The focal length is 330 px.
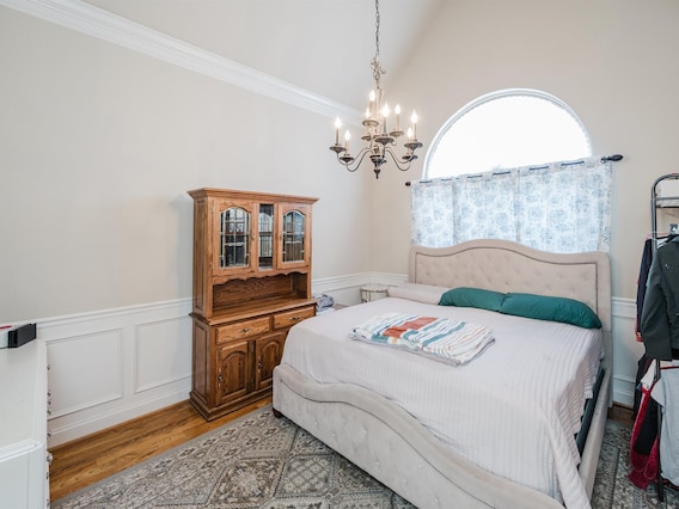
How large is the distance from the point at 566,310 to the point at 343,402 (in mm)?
1941

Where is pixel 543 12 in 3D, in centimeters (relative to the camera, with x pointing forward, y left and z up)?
(312, -194, 230)

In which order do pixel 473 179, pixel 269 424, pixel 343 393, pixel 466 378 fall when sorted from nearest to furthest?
pixel 466 378 < pixel 343 393 < pixel 269 424 < pixel 473 179

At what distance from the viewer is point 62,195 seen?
2284mm

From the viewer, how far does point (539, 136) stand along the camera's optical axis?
3.28 metres

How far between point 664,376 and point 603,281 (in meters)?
1.06

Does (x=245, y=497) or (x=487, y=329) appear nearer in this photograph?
(x=245, y=497)

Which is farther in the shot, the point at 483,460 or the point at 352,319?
the point at 352,319

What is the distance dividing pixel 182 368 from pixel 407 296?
7.37ft

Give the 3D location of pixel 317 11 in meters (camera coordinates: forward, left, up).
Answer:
(3.07, 0.20, 2.26)

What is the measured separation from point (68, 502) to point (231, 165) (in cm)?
261

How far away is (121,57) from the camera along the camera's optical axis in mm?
2501

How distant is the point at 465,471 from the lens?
1.47 metres

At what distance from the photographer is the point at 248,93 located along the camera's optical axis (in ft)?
10.6

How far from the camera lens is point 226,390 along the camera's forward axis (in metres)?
2.73

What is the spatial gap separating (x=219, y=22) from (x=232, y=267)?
2.05 m

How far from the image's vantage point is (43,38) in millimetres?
2199

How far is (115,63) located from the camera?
2.47m

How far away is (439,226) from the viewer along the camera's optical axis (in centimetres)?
390

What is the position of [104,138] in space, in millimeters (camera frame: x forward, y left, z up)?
(2437, 1726, 856)

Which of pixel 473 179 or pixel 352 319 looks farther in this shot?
pixel 473 179

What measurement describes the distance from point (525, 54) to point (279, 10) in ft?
7.89

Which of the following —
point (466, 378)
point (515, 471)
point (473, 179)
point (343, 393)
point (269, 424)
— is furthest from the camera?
point (473, 179)
